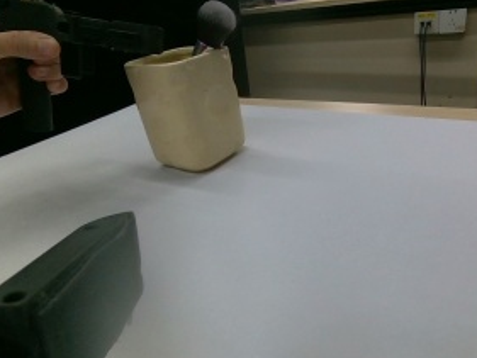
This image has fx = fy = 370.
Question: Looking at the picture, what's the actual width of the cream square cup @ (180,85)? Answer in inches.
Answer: 3.8 in.

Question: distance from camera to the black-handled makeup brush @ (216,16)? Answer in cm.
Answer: 33.0 cm.

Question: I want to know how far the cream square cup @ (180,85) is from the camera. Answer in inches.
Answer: 12.8 in.

